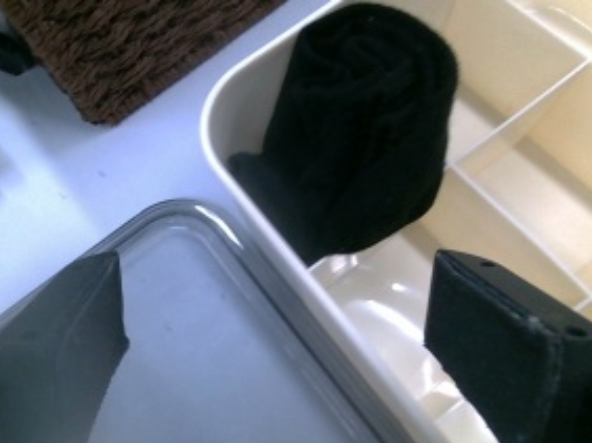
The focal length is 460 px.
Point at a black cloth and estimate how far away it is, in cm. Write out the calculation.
Pixel: (341, 179)
Endpoints: (279, 95), (439, 183)
Span in pixels = √((439 - 279)² + (183 - 95)²) = 183 px
Physical span ≈ 5.7 cm
Distance = focal length · physical span / span in pixels = 460 · 5.7 / 183 = 14.3 cm
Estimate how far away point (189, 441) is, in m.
0.183
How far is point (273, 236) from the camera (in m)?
0.123
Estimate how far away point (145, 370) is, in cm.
19.4
